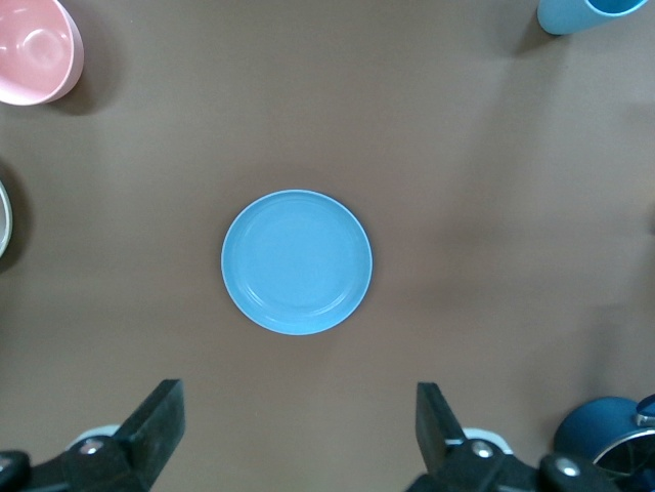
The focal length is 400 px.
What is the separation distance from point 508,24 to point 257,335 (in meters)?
0.520

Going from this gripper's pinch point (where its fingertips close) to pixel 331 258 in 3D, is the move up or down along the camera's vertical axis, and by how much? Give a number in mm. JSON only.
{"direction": "up", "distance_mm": 45}

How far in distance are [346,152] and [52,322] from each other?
0.485 metres

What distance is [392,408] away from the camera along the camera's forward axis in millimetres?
595

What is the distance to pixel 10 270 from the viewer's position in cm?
55.1

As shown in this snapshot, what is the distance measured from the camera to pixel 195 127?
50.7 centimetres

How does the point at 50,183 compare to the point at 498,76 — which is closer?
the point at 498,76

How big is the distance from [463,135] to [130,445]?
1.630 feet

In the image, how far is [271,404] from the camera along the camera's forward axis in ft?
1.953

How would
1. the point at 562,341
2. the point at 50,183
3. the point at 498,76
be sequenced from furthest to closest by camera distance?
the point at 562,341 > the point at 50,183 > the point at 498,76

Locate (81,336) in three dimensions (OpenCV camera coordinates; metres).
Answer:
(-0.363, 0.130, 0.573)

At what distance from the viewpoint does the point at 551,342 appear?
569 mm

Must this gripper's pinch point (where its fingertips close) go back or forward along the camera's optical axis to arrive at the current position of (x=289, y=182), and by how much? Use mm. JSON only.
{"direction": "forward", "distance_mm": 358}

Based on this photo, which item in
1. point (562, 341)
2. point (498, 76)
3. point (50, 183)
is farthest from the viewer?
point (562, 341)

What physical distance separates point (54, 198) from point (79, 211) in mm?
36

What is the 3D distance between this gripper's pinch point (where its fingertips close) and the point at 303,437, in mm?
502

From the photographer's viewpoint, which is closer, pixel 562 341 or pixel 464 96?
pixel 464 96

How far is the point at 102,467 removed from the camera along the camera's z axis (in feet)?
0.317

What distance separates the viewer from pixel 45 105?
0.502 m

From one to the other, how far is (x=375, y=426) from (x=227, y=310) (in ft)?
0.938

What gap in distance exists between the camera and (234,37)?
48.2 cm

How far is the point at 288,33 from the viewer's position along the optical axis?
18.93 inches

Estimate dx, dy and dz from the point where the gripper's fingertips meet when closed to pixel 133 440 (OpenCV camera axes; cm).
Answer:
(-4.6, -0.4, -5.1)

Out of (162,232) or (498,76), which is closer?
(498,76)

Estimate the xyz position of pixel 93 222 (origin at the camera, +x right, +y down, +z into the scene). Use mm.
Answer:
(-322, -34, 536)

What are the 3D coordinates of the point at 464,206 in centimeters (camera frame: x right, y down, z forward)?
(17.8, -5.5, 52.6)

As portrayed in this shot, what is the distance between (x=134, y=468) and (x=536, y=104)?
21.86 inches
